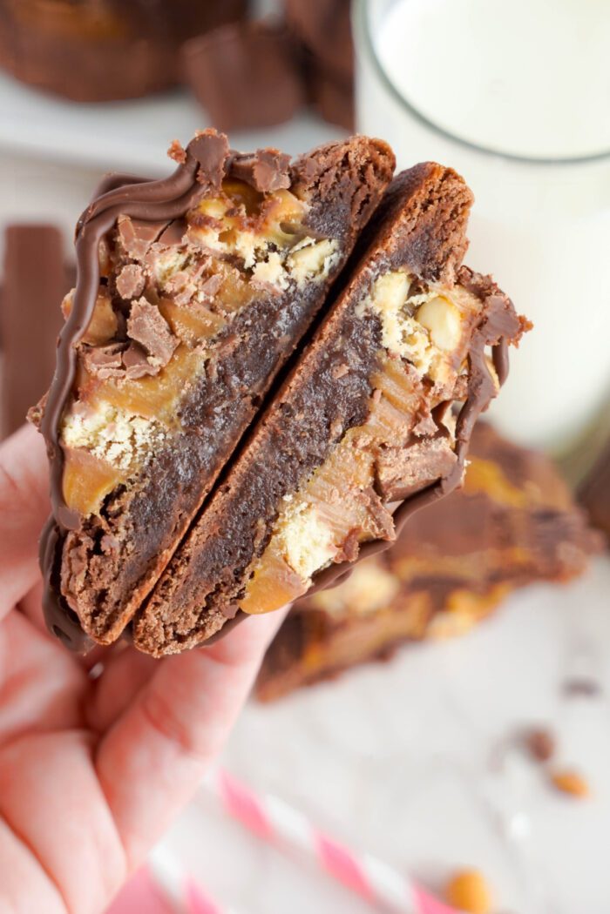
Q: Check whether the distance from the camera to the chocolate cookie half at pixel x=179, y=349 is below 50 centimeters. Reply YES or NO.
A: YES
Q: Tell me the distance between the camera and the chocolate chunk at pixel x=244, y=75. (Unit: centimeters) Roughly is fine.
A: The distance between the lens and the chocolate chunk at pixel x=244, y=75 is 35 centimeters.
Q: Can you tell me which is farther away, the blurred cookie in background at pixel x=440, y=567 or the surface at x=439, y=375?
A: Between the blurred cookie in background at pixel x=440, y=567 and the surface at x=439, y=375, the more distant from the lens is the blurred cookie in background at pixel x=440, y=567.
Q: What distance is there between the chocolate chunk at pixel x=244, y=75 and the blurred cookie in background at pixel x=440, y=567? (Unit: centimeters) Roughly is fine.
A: The vector from the chocolate chunk at pixel x=244, y=75 to the blurred cookie in background at pixel x=440, y=567 has a length of 12 centimeters.
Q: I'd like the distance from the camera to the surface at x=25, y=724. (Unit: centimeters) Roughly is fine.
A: The surface at x=25, y=724 has a depth from the camera of 28 centimeters.
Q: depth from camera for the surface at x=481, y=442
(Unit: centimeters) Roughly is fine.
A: The picture puts the surface at x=481, y=442 at a depth of 33 centimeters.
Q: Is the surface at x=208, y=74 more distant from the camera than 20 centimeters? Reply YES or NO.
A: YES
